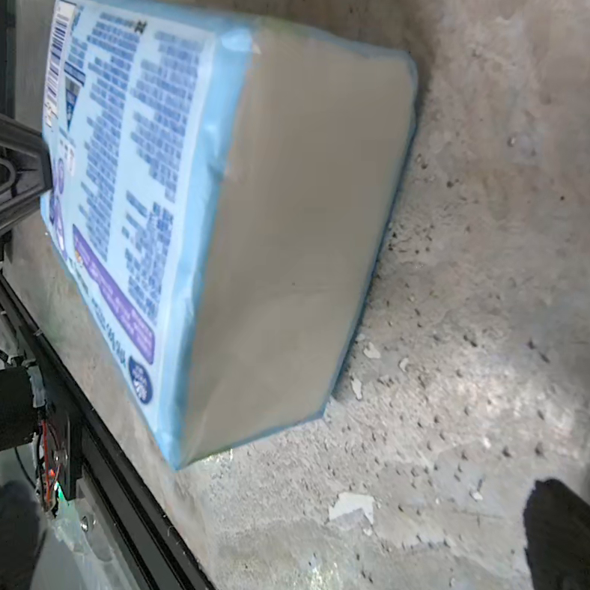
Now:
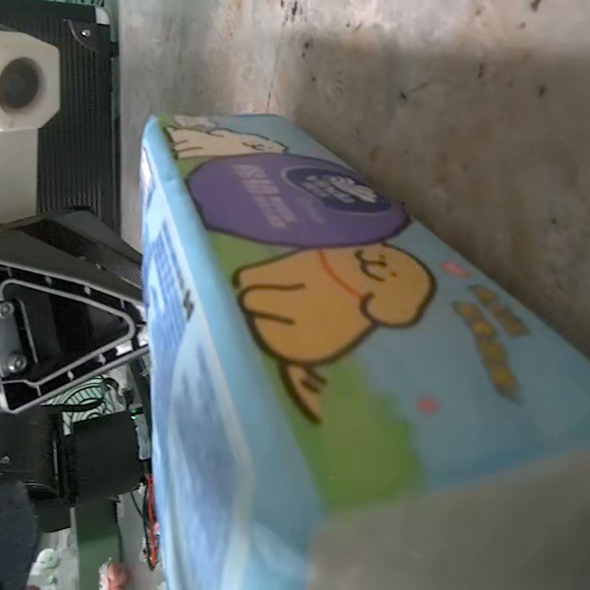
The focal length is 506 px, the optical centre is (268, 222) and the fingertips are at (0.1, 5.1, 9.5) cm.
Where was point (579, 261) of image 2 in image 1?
[363, 27]
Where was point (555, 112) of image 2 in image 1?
out of view
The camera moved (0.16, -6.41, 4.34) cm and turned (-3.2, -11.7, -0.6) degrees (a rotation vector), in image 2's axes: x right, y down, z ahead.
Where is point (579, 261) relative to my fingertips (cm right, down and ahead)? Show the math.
In image 1: (363, 27)
Lens distortion: small, but non-square pixels can throw off triangulation
Depth by eye ≈ 8.6 cm
Right of the camera = (x − centre x) × depth ÷ focal length = (579 − 268) × 8.6 ÷ 506 = 5.3 cm
Down from the camera = (y − centre y) × depth ÷ focal length = (261 − 222) × 8.6 ÷ 506 = 0.7 cm
From the fingertips = (right, down, depth) − fingertips = (5.3, 0.7, 8.6) − (0.1, 5.1, 9.5) = (5.2, -4.4, -0.9) cm
Between the fingers? no
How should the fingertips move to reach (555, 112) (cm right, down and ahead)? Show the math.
In image 1: out of view, so can't triangulate
Depth by eye ≈ 8.9 cm
Right of the camera ≈ 5.0 cm
Down from the camera ≈ -1.8 cm
From the fingertips = (right, down, depth) − fingertips = (5.0, -1.8, 8.9) − (0.1, 5.1, 9.5) = (4.9, -6.9, -0.6) cm
Between the fingers? no
